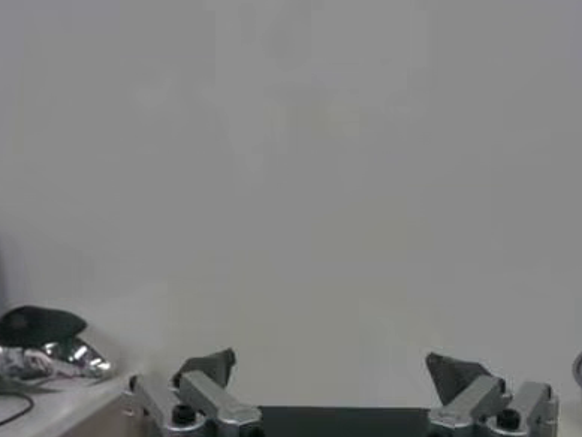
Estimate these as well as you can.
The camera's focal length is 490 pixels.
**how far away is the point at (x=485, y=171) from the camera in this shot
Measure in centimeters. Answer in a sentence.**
The z-distance from the camera to the point at (x=485, y=171) is 64.4 cm.

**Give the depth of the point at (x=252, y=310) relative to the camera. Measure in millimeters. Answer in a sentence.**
In camera coordinates, the point at (x=252, y=310) has a depth of 707 mm.

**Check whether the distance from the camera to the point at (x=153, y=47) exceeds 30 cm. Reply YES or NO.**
YES.

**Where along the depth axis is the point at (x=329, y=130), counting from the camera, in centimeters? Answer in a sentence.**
The point at (x=329, y=130) is at a depth of 68.5 cm.

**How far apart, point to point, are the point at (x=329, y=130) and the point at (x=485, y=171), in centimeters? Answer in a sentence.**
Taking depth into account, the point at (x=329, y=130) and the point at (x=485, y=171) are 21.6 cm apart.

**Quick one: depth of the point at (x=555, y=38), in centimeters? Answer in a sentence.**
In this image, the depth of the point at (x=555, y=38) is roughly 62.6 cm.

